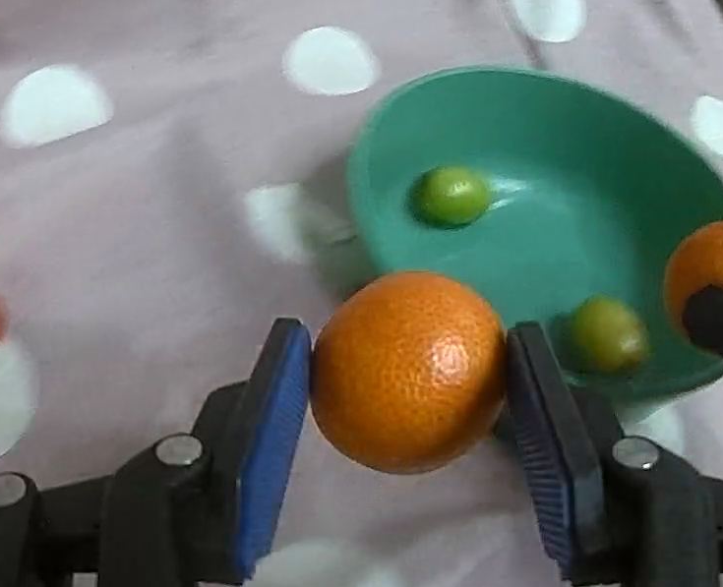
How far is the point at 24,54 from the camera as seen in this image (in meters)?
0.314

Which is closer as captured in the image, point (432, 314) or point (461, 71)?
point (432, 314)

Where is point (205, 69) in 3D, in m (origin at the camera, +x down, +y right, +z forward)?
(-0.152, -0.111, 0.389)

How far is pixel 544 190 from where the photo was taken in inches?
14.01

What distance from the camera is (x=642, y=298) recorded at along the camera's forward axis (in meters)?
0.322

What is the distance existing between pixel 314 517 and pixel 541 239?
20.7cm

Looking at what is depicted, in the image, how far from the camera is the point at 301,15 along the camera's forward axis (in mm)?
421

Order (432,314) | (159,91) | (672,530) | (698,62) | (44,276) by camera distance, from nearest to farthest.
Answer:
1. (672,530)
2. (432,314)
3. (44,276)
4. (159,91)
5. (698,62)

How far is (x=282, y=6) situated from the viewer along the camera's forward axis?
41.1cm

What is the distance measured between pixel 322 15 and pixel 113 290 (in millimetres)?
273

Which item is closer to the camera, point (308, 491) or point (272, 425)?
point (272, 425)

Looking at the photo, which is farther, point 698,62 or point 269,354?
point 698,62

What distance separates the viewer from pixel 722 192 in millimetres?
276

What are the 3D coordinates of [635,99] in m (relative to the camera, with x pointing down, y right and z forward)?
(-0.158, 0.232, 0.452)

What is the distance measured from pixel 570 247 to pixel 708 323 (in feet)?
0.665

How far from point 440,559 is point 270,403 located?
0.132 m

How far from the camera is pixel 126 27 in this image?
1.138 feet

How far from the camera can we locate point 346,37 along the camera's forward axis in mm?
437

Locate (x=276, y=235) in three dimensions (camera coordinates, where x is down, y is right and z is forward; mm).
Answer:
(-27, -40, 280)

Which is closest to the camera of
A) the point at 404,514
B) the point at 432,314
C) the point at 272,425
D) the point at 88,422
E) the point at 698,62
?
the point at 272,425

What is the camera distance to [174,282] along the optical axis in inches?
11.28

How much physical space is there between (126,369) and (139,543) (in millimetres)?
214

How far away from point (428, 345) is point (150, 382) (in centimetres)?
18.6
